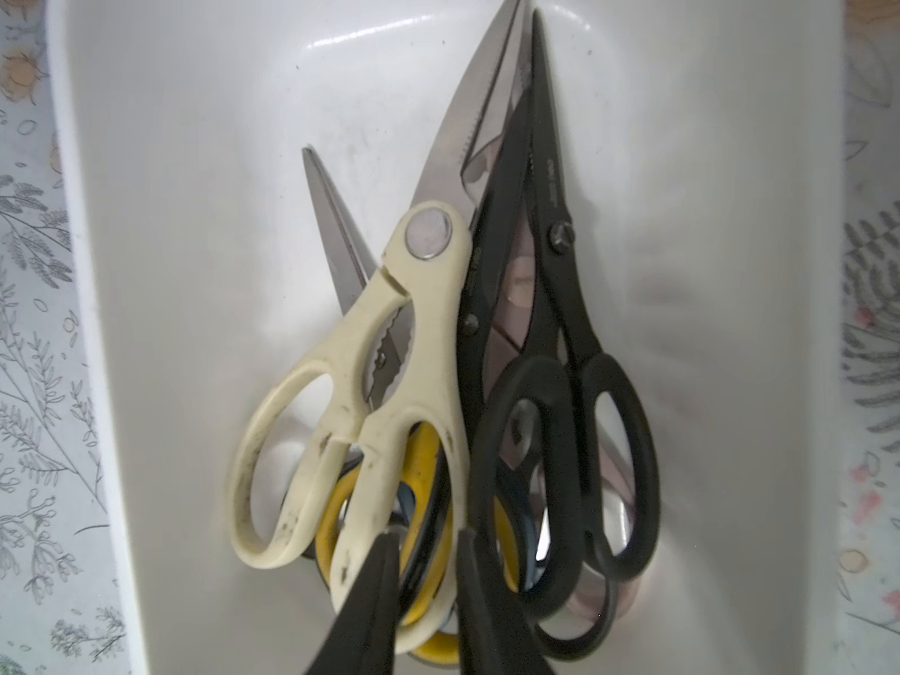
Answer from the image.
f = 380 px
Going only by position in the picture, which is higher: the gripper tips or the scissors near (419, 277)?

the scissors near (419, 277)

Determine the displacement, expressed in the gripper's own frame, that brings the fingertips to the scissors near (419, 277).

left: 0.3 centimeters, then up: 5.3 centimeters, then forward: 4.3 centimeters

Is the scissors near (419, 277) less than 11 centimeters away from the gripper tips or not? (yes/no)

yes

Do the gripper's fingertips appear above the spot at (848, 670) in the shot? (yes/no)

yes

